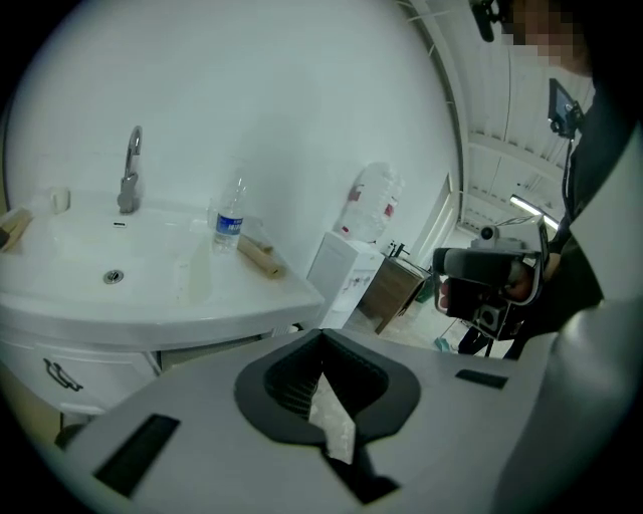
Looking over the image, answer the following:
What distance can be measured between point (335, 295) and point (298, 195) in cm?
58.9

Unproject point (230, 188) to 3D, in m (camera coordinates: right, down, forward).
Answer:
(-0.204, -0.153, 0.292)

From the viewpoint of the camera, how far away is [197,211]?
464 mm

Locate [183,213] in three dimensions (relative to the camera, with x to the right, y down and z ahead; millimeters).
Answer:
(-503, -158, 427)

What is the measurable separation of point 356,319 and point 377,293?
395mm

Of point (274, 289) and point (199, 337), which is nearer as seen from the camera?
point (199, 337)

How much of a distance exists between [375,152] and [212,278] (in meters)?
1.070

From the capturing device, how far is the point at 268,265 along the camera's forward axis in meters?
0.376

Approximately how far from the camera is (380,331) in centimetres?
150.5

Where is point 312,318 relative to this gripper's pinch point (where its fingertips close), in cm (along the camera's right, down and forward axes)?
(-2.8, 8.7, 21.6)

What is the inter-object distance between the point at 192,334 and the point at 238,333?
0.072m

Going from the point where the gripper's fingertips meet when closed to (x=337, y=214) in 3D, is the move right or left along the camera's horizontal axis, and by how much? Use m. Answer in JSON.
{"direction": "right", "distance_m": 0.088}

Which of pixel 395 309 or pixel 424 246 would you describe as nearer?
pixel 395 309

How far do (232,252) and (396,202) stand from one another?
0.837m

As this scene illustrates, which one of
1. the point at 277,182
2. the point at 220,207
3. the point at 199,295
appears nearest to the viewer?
the point at 199,295

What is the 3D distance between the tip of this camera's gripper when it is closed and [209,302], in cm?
25.5

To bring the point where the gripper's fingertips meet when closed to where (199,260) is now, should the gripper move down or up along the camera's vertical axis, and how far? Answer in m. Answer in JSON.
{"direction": "up", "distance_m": 0.043}

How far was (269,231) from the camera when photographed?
28.12 inches

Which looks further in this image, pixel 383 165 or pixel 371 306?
pixel 371 306

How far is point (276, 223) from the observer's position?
0.714 meters

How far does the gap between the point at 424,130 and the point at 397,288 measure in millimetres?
1560

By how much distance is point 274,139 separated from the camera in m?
0.506

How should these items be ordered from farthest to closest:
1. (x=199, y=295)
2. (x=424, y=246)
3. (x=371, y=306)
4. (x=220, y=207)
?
(x=424, y=246), (x=371, y=306), (x=220, y=207), (x=199, y=295)

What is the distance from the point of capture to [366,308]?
193.4cm

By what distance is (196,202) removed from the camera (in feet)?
1.497

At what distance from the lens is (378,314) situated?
152.8 cm

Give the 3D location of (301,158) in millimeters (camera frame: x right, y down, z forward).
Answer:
(-90, -447, 614)
